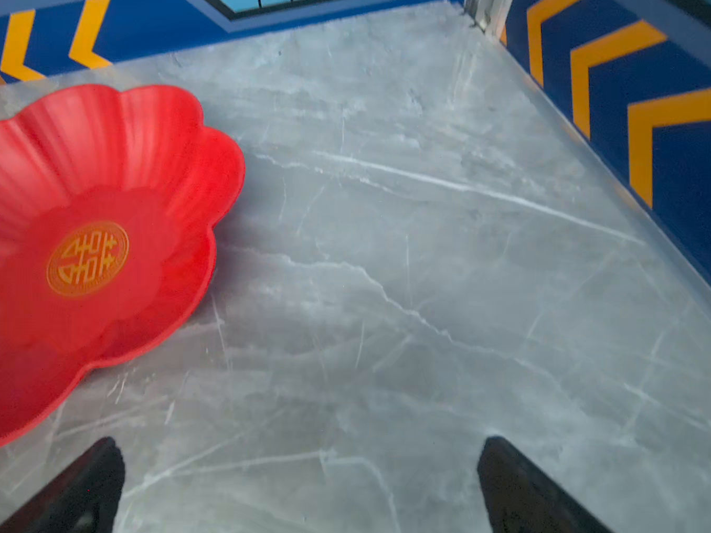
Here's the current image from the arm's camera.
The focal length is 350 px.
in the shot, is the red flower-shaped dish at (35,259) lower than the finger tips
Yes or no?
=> No
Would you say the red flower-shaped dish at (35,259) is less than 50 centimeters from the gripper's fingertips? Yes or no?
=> Yes
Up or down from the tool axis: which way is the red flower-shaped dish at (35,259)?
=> Down
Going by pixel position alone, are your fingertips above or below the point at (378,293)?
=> Below
